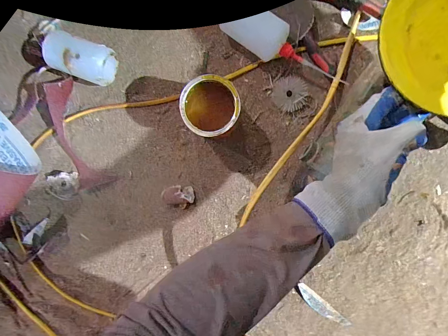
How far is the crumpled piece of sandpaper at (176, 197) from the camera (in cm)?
41.3
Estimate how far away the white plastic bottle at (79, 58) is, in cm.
39.7
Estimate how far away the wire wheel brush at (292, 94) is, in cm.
39.9
